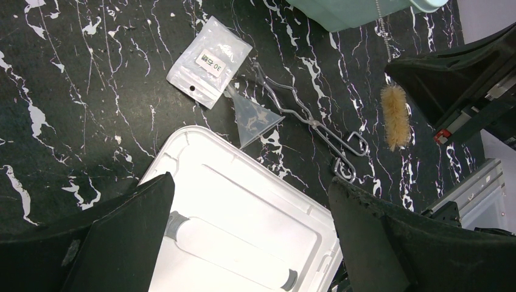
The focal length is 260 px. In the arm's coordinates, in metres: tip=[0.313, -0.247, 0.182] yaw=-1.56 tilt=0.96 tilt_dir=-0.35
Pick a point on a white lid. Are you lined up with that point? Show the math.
White lid: pixel (232, 194)
Going straight down, the gripper lands at: (186, 164)
Offset right in the image ≈ 0.055 m
Offset up in the image ≈ -0.038 m
Image right, in the arm's axes = (cos(yaw), sin(yaw)) = (cos(-1.56), sin(-1.56)) = (0.011, -1.000)
Image up, in the arm's axes = (-sin(yaw), cos(yaw)) = (1.000, 0.011)
Move = offset right × image right + offset up × image up = 0.055 × (0.011, -1.000) + (-0.038) × (1.000, 0.011) = (-0.037, -0.055) m
Goal = tip + move = (0.313, -0.247) + (-0.037, -0.055) = (0.276, -0.302) m
Length of the move = √((-0.037)² + (-0.055)²) = 0.066 m
Lined up (within 0.02 m)? 0.066 ≥ 0.02, so no
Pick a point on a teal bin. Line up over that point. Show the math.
Teal bin: pixel (339, 14)
Going straight down, the gripper lands at: (186, 164)
Offset right in the image ≈ 0.177 m
Offset up in the image ≈ 0.183 m
Image right, in the arm's axes = (cos(yaw), sin(yaw)) = (cos(-1.56), sin(-1.56)) = (0.011, -1.000)
Image up, in the arm's axes = (-sin(yaw), cos(yaw)) = (1.000, 0.011)
Move = offset right × image right + offset up × image up = 0.177 × (0.011, -1.000) + 0.183 × (1.000, 0.011) = (0.185, -0.175) m
Goal = tip + move = (0.313, -0.247) + (0.185, -0.175) = (0.498, -0.422) m
Length of the move = √(0.185² + (-0.175)²) = 0.255 m
Lined up before the move (within 0.02 m)? 0.255 ≥ 0.02, so no
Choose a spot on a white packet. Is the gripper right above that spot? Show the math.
White packet: pixel (201, 73)
Going straight down, the gripper lands at: (186, 164)
Offset right in the image ≈ 0.015 m
Offset up in the image ≈ 0.100 m
Image right, in the arm's axes = (cos(yaw), sin(yaw)) = (cos(-1.56), sin(-1.56)) = (0.011, -1.000)
Image up, in the arm's axes = (-sin(yaw), cos(yaw)) = (1.000, 0.011)
Move = offset right × image right + offset up × image up = 0.015 × (0.011, -1.000) + 0.100 × (1.000, 0.011) = (0.100, -0.014) m
Goal = tip + move = (0.313, -0.247) + (0.100, -0.014) = (0.413, -0.261) m
Length of the move = √(0.100² + (-0.014)²) = 0.101 m
Lined up (within 0.02 m)? 0.101 ≥ 0.02, so no
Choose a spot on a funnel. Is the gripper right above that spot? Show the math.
Funnel: pixel (257, 120)
Going straight down, the gripper lands at: (186, 164)
Offset right in the image ≈ 0.089 m
Offset up in the image ≈ 0.053 m
Image right, in the arm's axes = (cos(yaw), sin(yaw)) = (cos(-1.56), sin(-1.56)) = (0.011, -1.000)
Image up, in the arm's axes = (-sin(yaw), cos(yaw)) = (1.000, 0.011)
Move = offset right × image right + offset up × image up = 0.089 × (0.011, -1.000) + 0.053 × (1.000, 0.011) = (0.054, -0.088) m
Goal = tip + move = (0.313, -0.247) + (0.054, -0.088) = (0.367, -0.335) m
Length of the move = √(0.054² + (-0.088)²) = 0.103 m
Lined up (within 0.02 m)? 0.103 ≥ 0.02, so no
